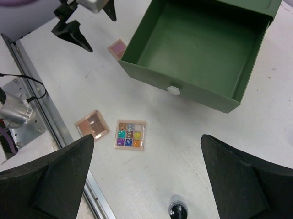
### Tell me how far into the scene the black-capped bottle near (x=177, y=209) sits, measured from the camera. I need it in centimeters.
about 29.5 cm

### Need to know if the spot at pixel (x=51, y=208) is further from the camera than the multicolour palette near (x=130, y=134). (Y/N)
N

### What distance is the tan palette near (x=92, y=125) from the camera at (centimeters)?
about 45.1 cm

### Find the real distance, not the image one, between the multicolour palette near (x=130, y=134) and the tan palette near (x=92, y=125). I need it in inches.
about 4.0 in

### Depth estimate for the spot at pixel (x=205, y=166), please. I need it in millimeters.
about 396 mm

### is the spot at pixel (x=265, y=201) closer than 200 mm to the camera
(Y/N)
Y

